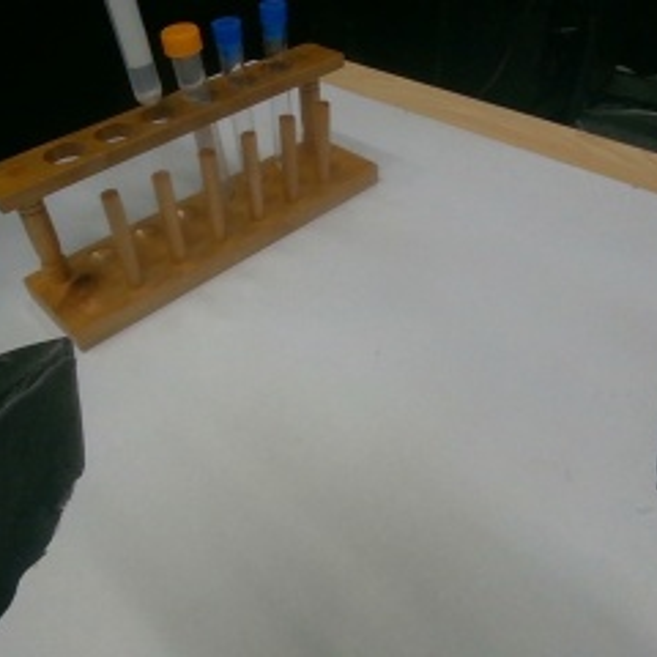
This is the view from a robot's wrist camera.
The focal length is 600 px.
Question: Is the breadth of the wooden rack smaller than 4.9 centimeters?
Options: No | Yes
Answer: No

Question: Please estimate the real-world length of the wooden rack, taking its longest visible dimension.
Options: 20.4 centimeters | 36.5 centimeters
Answer: 20.4 centimeters

Question: Find the depth of the wooden rack.
Options: 34.0 centimeters | 72.2 centimeters | 16.0 centimeters
Answer: 34.0 centimeters

